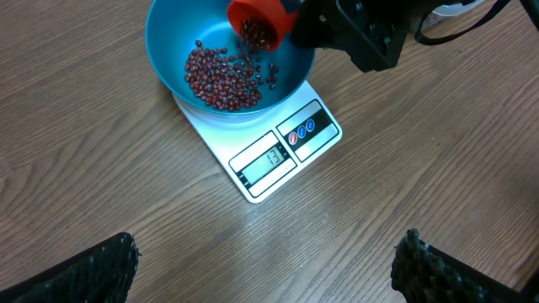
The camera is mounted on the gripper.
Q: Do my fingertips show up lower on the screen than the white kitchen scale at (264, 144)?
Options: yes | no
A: yes
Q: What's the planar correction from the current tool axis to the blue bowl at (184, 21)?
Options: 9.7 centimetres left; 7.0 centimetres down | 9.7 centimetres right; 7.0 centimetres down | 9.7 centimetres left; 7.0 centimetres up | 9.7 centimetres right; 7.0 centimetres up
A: 9.7 centimetres left; 7.0 centimetres up
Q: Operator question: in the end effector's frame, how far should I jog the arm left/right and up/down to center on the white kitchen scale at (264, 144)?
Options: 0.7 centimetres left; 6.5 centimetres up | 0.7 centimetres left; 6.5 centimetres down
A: 0.7 centimetres left; 6.5 centimetres down
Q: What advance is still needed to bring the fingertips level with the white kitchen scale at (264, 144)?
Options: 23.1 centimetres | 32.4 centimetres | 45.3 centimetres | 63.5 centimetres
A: 23.1 centimetres
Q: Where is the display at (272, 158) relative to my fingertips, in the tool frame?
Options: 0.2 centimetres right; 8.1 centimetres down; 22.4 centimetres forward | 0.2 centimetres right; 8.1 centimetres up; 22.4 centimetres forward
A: 0.2 centimetres right; 8.1 centimetres down; 22.4 centimetres forward
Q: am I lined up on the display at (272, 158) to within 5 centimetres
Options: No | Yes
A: No
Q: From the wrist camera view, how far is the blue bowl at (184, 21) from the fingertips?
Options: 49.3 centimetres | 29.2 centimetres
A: 29.2 centimetres
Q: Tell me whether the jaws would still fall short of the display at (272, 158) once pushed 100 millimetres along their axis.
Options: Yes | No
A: Yes
